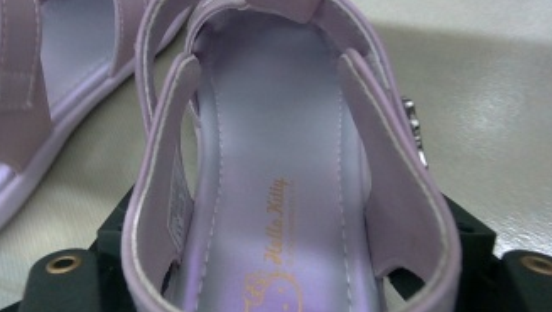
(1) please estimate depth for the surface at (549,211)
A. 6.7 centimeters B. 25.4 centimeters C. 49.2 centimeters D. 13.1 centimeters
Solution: D.
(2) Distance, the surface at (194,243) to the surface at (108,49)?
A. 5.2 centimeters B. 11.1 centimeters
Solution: B.
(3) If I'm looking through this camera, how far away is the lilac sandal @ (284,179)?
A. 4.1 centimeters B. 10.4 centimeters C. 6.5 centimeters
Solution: B.
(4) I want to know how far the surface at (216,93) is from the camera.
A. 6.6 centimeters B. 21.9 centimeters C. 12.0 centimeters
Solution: C.
